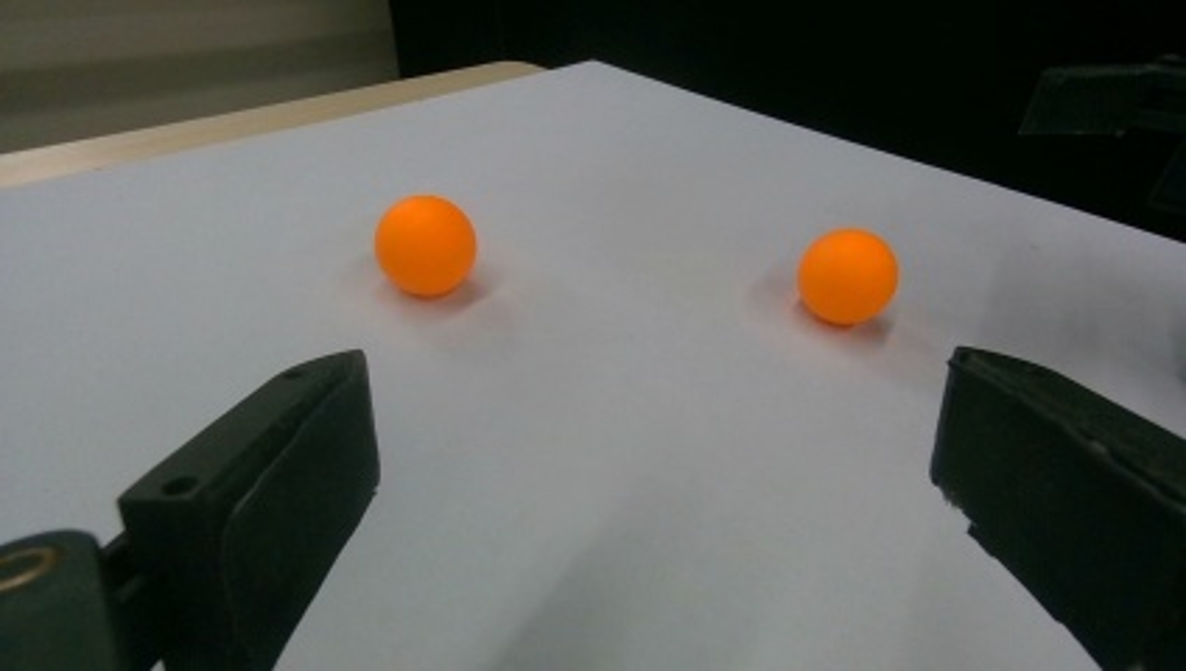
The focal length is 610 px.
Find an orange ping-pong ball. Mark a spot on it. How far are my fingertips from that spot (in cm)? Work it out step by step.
Where the fingertips would meet: at (645, 376), depth ~ 11.4 cm
Orange ping-pong ball: at (846, 264), depth ~ 24.2 cm
Ahead = object depth - fingertip depth = 24.2 - 11.4 = 12.8 cm
Right of the fingertips ~ 9.1 cm
Down from the fingertips ~ -3.6 cm
Total distance = sqrt(ahead**2 + right**2 + down**2) = sqrt(12.8**2 + 9.1**2 + (-3.6)**2) = 16.1 cm
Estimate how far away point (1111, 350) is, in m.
0.27
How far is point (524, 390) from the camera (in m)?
0.21
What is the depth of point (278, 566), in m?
0.06
